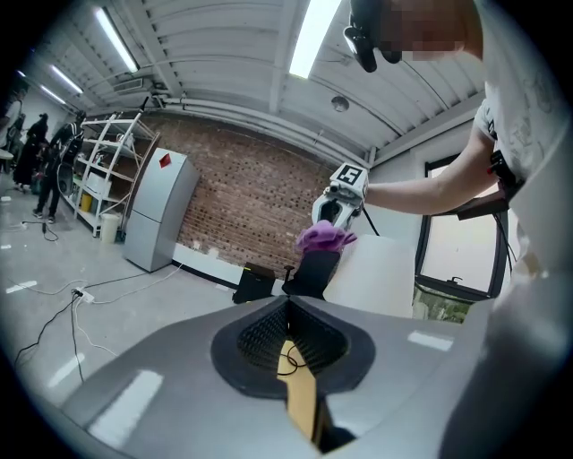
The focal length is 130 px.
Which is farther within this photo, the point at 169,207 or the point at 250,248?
the point at 250,248

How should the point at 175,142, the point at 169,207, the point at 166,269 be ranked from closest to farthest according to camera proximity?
the point at 169,207 < the point at 166,269 < the point at 175,142

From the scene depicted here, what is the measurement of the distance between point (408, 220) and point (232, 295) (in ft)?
7.945

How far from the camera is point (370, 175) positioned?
213.2cm

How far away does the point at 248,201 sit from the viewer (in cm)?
196.6

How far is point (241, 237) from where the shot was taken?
1.954 metres

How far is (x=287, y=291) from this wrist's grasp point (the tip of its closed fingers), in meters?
1.426

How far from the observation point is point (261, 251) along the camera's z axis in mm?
2009

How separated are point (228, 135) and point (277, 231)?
1791mm

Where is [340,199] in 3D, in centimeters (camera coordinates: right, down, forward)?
(13.9, -7.5, 32.6)

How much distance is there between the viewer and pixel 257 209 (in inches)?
78.39

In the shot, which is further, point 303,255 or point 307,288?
point 303,255

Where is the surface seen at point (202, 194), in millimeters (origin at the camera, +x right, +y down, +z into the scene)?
(-1263, -529, 1838)

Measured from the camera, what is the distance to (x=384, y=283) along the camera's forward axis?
0.210 m

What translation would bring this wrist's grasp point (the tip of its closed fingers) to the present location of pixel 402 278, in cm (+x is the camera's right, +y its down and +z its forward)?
(21.9, 4.3, 9.7)

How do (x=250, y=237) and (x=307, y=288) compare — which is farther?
(x=250, y=237)

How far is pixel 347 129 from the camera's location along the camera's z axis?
1.723 meters

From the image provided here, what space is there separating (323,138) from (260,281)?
2.152 metres

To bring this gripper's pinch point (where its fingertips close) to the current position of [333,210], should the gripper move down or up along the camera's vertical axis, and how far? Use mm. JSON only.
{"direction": "up", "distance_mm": 104}

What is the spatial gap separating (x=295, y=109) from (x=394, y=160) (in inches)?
67.57

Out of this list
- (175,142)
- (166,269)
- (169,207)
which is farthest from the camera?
(175,142)

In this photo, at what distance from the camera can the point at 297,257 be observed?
2102 millimetres

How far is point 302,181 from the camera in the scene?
83.05 inches

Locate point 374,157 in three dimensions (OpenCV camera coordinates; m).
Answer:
(1.466, -1.182, 1.847)

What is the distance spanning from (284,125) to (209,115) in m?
1.303

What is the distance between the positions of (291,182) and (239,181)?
806mm

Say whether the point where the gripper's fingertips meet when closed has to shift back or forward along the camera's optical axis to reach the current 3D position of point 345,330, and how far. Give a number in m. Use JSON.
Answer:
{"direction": "back", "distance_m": 0.050}
